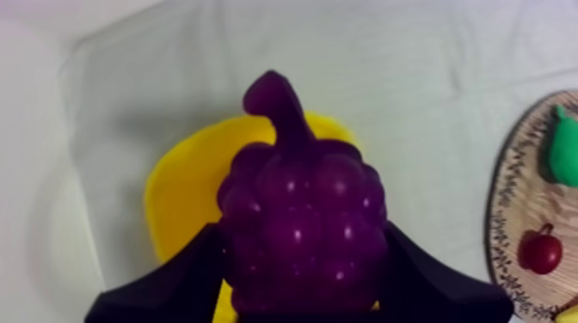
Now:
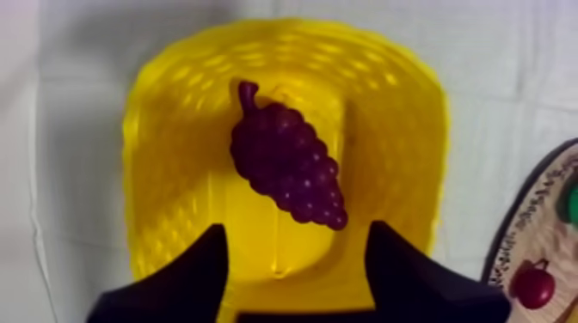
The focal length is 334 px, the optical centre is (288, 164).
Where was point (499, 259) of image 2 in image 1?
[494, 238]
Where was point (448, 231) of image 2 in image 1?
[434, 230]
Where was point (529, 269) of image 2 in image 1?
[533, 238]
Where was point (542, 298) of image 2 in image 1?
[551, 260]
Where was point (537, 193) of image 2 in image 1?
[510, 168]
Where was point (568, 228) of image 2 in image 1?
[561, 187]
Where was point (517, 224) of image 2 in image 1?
[500, 202]
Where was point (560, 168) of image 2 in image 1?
[526, 137]
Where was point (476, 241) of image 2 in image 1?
[467, 230]
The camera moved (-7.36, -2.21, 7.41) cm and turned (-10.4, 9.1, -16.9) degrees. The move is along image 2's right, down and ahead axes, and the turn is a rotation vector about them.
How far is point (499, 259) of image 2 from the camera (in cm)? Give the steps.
In image 1: (494, 238)
Lens distortion: too large to triangulate
Depth: about 30.2 cm
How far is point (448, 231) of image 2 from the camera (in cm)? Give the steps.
In image 1: (434, 230)
Lens distortion: too large to triangulate
Depth: about 30.9 cm
